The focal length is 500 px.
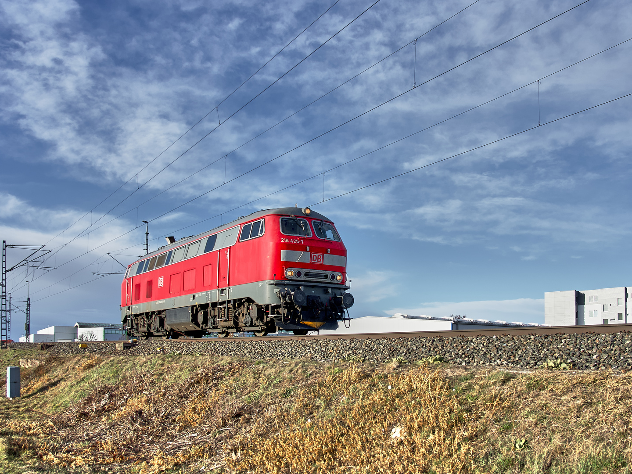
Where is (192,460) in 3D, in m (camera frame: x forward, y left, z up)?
(8.20, 2.02, -3.66)

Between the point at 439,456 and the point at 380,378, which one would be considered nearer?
the point at 439,456

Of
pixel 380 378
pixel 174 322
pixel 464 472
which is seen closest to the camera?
pixel 464 472

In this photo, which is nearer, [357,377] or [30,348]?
[357,377]

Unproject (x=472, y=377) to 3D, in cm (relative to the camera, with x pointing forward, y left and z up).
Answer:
(759, -235, -212)

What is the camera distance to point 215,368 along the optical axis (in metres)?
11.8

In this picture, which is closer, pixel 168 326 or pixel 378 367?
pixel 378 367

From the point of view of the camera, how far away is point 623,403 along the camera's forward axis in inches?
226

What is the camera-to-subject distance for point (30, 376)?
21.9m

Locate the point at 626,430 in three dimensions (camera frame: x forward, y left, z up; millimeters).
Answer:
(5285, -3248, -2029)

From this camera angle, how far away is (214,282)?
19370mm

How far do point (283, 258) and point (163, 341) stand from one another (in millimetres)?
8758

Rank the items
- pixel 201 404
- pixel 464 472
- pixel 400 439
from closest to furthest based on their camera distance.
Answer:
1. pixel 464 472
2. pixel 400 439
3. pixel 201 404

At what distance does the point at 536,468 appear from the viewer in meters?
5.11

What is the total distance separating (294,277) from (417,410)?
10.3 meters

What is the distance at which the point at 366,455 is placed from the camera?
20.7ft

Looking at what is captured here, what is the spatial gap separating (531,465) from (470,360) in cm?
462

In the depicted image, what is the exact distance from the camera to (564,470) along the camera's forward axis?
503 centimetres

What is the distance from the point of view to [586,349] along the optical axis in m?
9.28

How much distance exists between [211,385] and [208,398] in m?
0.77

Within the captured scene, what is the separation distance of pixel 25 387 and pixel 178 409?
44.3 feet

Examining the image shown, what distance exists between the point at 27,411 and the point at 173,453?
1034cm

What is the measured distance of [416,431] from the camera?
6427 millimetres
